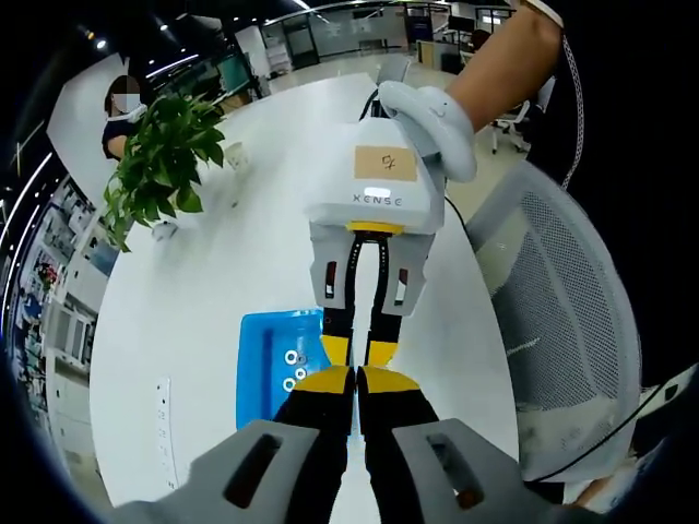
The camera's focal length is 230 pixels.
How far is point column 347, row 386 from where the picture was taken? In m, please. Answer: 0.091
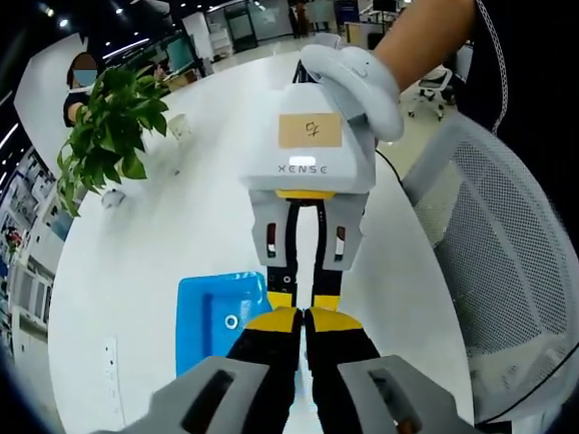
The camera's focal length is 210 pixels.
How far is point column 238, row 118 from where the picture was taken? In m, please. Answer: 0.591
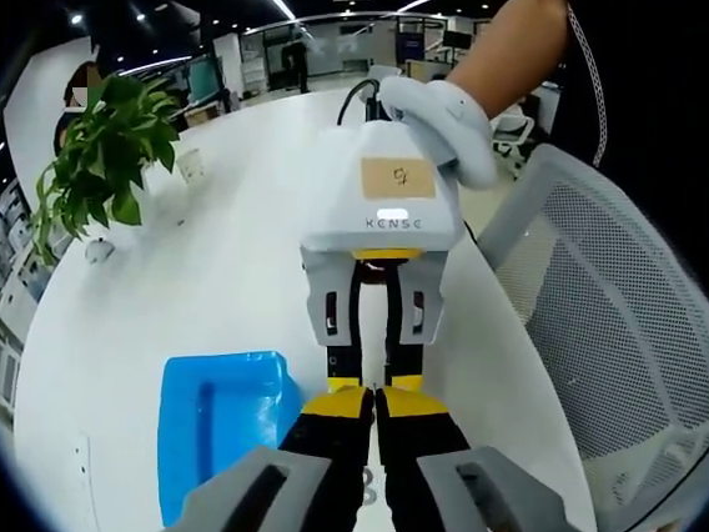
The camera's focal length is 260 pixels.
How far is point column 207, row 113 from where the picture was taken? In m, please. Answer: 2.181
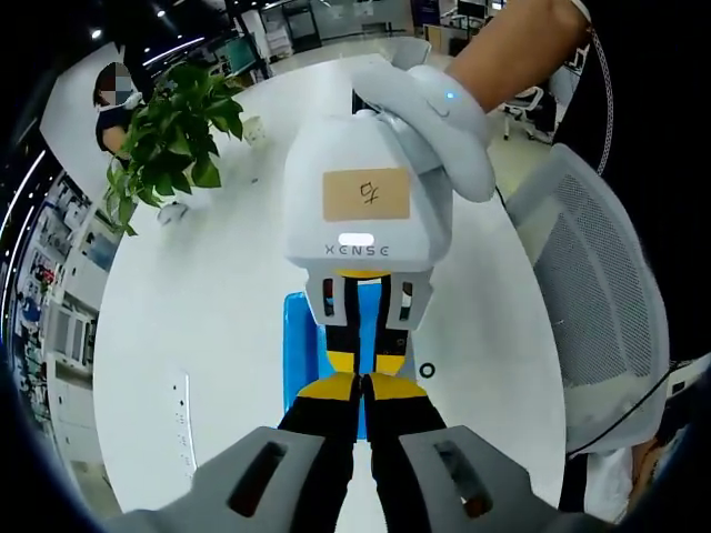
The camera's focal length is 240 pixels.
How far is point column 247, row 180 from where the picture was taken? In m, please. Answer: 0.487
